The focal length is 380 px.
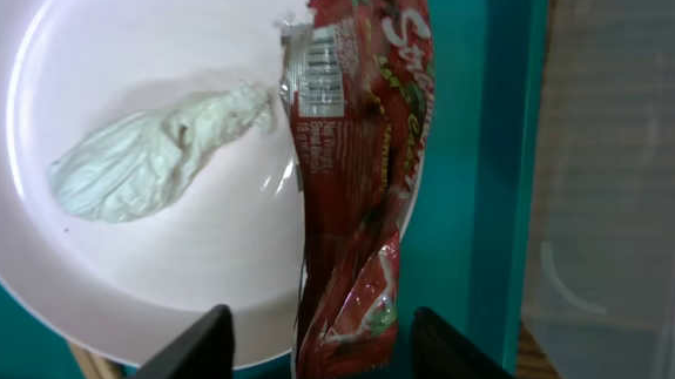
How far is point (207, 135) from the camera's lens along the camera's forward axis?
15.6 cm

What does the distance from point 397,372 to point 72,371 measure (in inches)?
6.22

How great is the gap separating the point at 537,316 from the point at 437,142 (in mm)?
88

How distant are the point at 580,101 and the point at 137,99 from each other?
18.1 cm

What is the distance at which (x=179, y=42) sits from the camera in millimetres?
150

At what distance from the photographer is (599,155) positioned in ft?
0.517

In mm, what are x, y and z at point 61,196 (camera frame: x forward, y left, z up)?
(158, 119, -3)

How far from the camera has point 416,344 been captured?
0.092 metres

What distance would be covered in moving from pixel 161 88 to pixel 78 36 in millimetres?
38

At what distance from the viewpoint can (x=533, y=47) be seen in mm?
141

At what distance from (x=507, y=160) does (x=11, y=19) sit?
20.2cm

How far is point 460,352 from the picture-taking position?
0.070m

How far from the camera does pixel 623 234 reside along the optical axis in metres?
0.162

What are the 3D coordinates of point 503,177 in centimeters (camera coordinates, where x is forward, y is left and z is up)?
(15.3, -6.5, 0.5)

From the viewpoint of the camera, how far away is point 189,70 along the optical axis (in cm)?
15.2

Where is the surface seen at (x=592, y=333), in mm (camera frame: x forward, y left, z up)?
(168, -110, -62)

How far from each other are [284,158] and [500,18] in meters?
0.099

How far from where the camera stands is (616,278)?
16.4 cm
